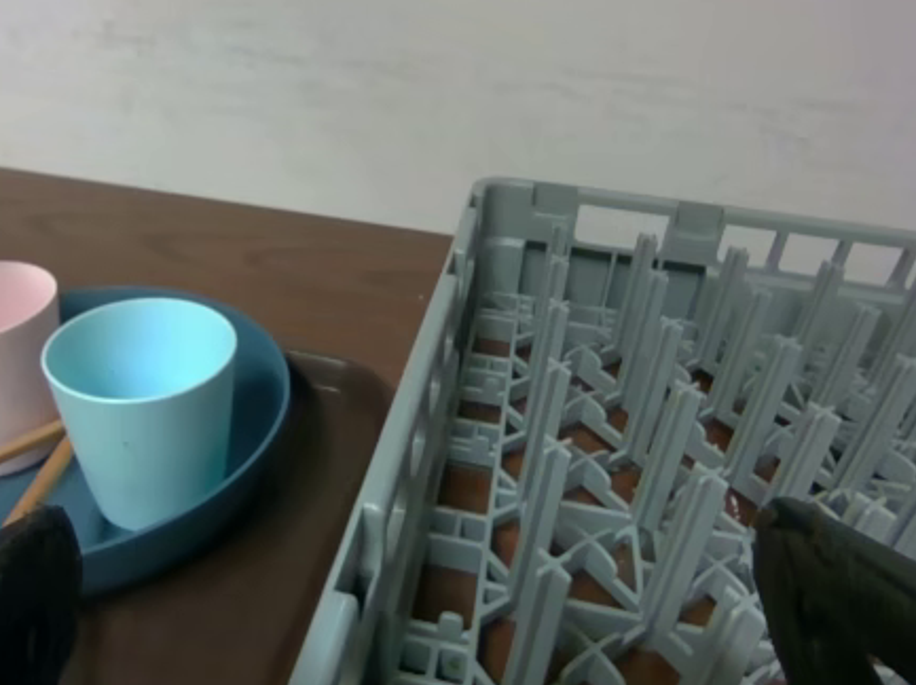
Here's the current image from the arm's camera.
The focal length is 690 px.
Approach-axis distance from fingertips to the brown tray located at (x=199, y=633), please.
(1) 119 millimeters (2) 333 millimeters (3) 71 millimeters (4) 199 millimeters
1
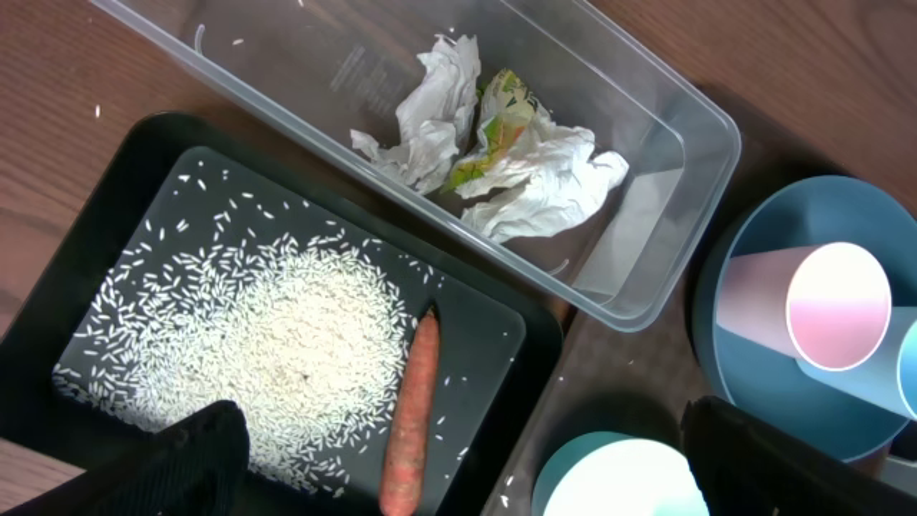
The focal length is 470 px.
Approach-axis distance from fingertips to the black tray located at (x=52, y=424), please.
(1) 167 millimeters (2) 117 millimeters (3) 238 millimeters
2
